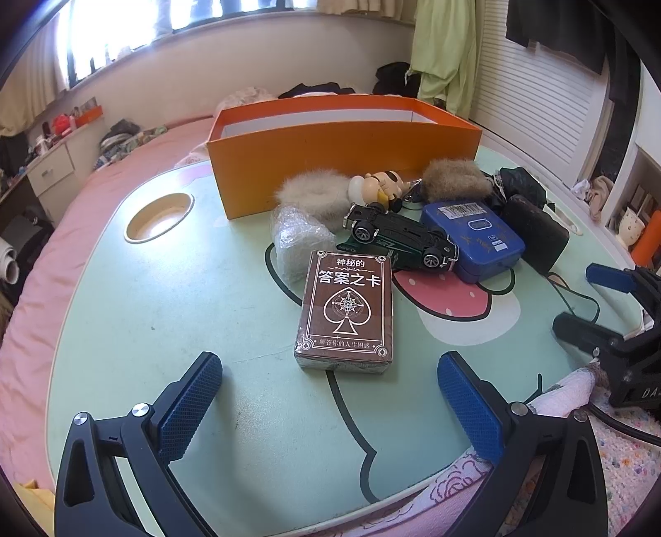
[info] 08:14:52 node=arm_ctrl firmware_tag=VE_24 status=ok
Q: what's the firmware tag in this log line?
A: VE_24
Q: Estimate how far from the lens the spot at (406, 268) is. Answer in a sentence.
A: The distance from the camera to the spot at (406, 268) is 15.2 cm.
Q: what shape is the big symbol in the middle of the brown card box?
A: a spade
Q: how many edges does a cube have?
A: 12 edges
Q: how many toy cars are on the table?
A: there is one toy car on the table.
Q: Order the spot at (197, 318) and the orange box at pixel (331, 141) by distance to the camera: which is closest? Answer in a sentence.
A: Comparing the spot at (197, 318) and the orange box at pixel (331, 141), the smaller distance from the camera belongs to the spot at (197, 318).
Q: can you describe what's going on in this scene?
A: a pale green table with a cartoon design sits on a pink bed in a bedroom, holding a deck of cards, a toy car, a blue case, some fuzzy items and an open orange box. black gripper jaws with blue pads reach in from the bottom, and there's a bright window and curtains in the background.
